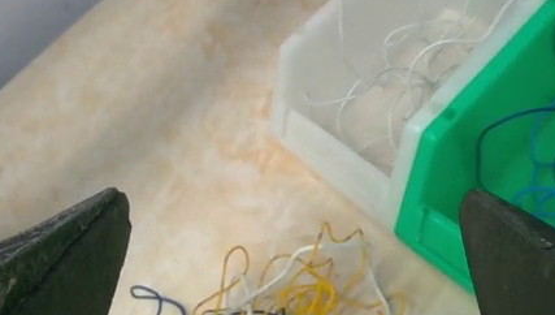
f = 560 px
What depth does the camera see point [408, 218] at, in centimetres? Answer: 29.6
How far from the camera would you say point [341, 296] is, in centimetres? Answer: 33.3
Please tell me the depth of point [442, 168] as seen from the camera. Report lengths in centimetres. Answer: 28.1
